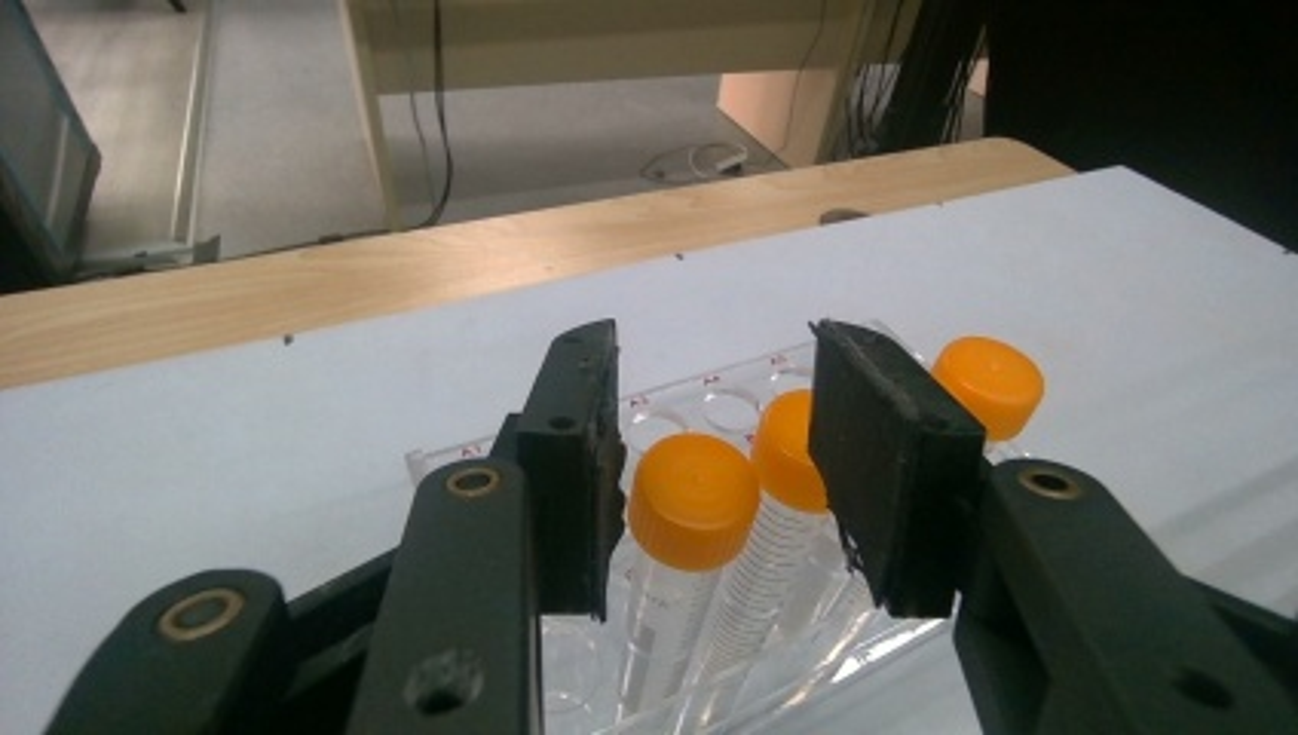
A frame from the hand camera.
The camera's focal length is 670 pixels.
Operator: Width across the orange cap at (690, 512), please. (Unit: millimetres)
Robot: 20
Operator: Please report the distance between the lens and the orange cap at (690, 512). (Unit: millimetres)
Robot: 102
